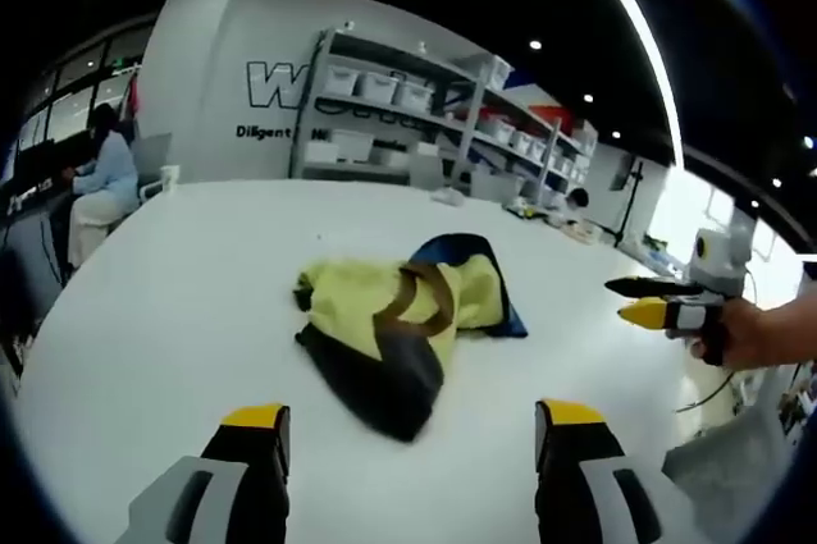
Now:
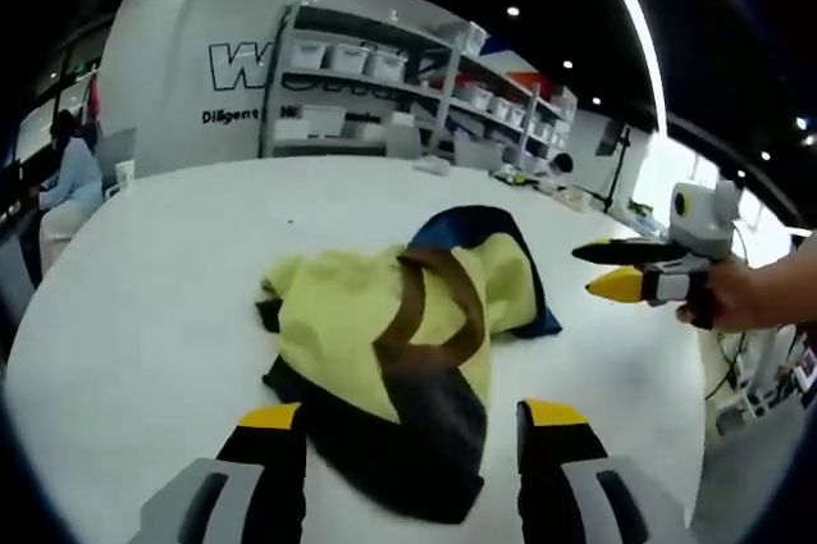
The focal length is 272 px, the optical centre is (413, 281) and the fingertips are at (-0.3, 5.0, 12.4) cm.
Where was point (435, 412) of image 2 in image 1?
[405, 358]
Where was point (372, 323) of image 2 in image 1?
[373, 305]
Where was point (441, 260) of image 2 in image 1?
[430, 272]
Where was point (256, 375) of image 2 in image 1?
[290, 337]
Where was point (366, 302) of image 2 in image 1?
[371, 294]
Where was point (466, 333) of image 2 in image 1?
[437, 319]
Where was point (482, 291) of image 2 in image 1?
[456, 293]
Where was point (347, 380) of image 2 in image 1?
[352, 334]
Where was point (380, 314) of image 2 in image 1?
[380, 301]
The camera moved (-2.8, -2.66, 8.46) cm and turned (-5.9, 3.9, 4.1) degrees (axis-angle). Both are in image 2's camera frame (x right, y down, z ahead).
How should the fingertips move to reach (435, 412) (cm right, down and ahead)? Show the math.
Match in image 1: (405, 358)
Lens distortion: too large to triangulate
Estimated depth ≈ 12.3 cm
Right of the camera ≈ 1.1 cm
Down from the camera ≈ 6.5 cm
From the fingertips = (right, down, depth) − fingertips = (1.1, 6.5, 12.3) − (-0.3, 5.0, 12.4) = (1.4, 1.5, -0.1) cm
If I closed now, would that point be between the fingertips? maybe
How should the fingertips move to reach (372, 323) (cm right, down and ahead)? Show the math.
Match in image 1: (373, 305)
Lens distortion: small
With the camera's turn undone = (373, 305) rotated by (5.9, -3.9, -4.1) degrees = (355, 281)
Parallax in y = 281 − 323 = -42 px
Pixels from centre = 281 − 281 = 0 px
Depth = (focal length × move down − pixels from centre × move ahead) / parallax = (272 × (-2.66) − 0 × 8.46) / (-42) = (-723.52 − 0) / (-42) = -723.52 / (-42) = 17.2 cm
Right of the camera = (x − centre x) × depth / focal length = (372 − 413) × 17.2 / 272 = -2.6 cm
Down from the camera = (y − centre y) × depth / focal length = (323 − 281) × 17.2 / 272 = 2.7 cm
From the fingertips = (right, down, depth) − fingertips = (-2.6, 2.7, 17.2) − (-0.3, 5.0, 12.4) = (-2.3, -2.3, 4.8) cm
If I closed now, would that point be between the fingertips? no
